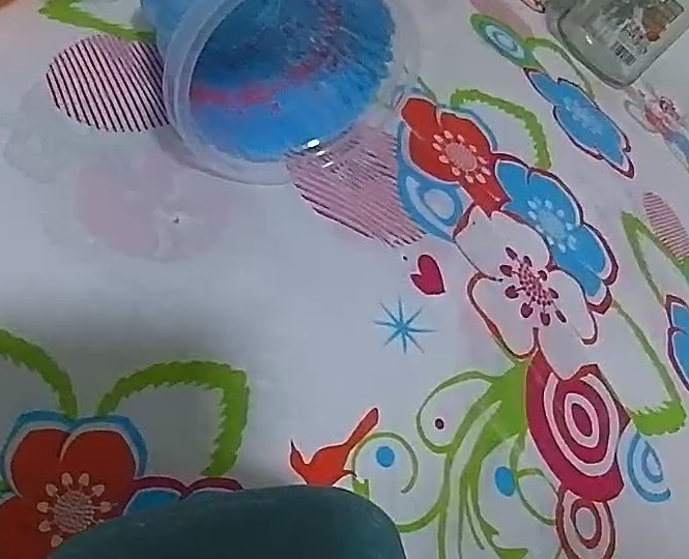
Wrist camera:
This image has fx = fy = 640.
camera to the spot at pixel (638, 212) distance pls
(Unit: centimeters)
33.9 centimeters
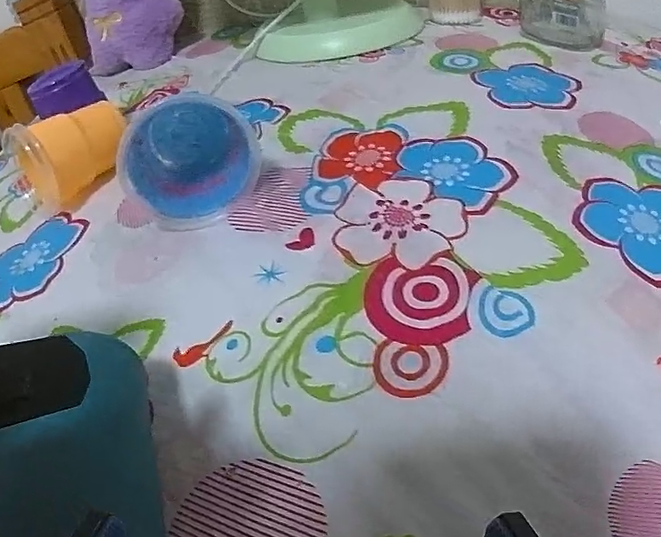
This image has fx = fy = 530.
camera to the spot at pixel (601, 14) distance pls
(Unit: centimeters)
40.0 centimeters
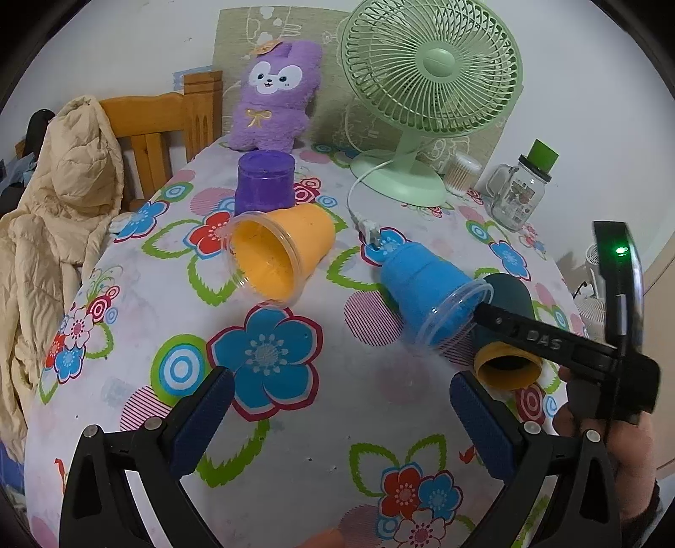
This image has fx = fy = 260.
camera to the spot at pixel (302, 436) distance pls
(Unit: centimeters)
15.3 centimeters
